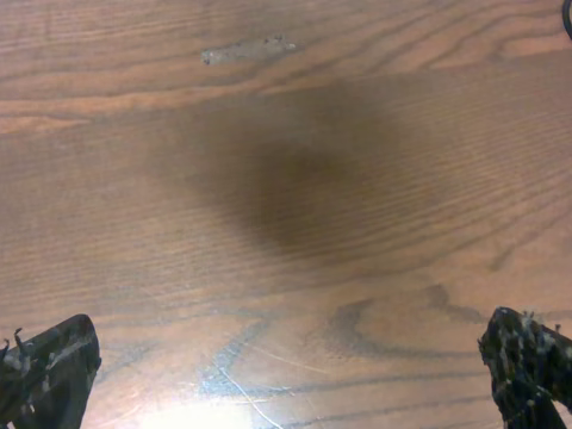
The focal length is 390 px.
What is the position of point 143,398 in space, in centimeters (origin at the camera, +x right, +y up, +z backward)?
(-9.7, -12.5, -26.1)

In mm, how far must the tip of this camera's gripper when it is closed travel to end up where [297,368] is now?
192

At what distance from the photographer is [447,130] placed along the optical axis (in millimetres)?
326

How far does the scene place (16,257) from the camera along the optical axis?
0.28 metres

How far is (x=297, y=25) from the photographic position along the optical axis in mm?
344

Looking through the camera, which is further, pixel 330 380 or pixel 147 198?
pixel 147 198

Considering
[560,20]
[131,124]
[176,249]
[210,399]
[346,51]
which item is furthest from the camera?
[560,20]

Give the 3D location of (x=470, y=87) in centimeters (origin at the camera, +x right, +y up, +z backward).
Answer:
(16.1, 11.1, -33.8)

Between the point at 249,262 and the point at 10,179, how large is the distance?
0.645ft

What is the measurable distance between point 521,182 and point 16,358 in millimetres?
351

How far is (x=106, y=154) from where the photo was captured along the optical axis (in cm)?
30.3

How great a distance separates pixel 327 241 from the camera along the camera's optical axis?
29.6 cm

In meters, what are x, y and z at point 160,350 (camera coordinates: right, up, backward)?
(-0.088, -0.095, -0.269)

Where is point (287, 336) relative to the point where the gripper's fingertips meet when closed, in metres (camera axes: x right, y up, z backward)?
(0.002, -0.053, -0.182)

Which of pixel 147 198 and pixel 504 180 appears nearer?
pixel 147 198

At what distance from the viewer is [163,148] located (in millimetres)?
307

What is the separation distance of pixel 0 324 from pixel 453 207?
346mm

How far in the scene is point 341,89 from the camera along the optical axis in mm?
330

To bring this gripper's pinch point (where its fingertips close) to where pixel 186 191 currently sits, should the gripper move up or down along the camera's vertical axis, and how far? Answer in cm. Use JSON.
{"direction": "up", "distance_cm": 5.2}

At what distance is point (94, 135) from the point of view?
1.007 feet

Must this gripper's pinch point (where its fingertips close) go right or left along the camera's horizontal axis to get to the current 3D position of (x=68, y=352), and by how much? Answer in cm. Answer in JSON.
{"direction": "left", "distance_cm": 4.5}

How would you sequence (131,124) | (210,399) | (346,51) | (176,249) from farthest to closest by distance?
(346,51)
(131,124)
(176,249)
(210,399)

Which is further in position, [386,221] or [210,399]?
[386,221]

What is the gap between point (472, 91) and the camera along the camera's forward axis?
1.106 feet

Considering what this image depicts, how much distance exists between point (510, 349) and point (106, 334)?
26.1 centimetres

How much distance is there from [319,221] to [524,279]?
0.538 feet

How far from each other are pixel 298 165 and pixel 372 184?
0.06 metres
